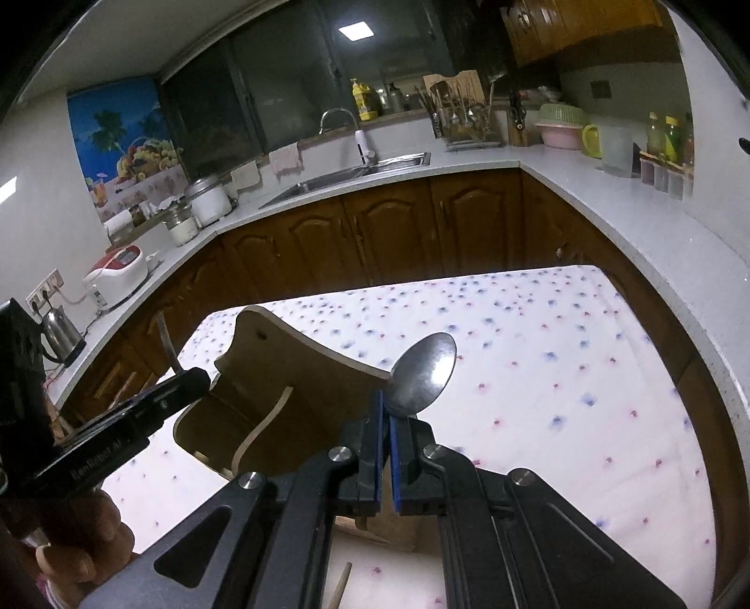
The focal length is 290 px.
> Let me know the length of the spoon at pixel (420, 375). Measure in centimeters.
Roughly 3.7 centimeters
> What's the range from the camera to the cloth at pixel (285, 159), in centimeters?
Roughly 146.9 centimeters
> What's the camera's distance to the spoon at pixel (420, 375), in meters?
Roughly 0.106 meters
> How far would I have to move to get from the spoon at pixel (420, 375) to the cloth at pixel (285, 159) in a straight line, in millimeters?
Roughly 1788 millimeters
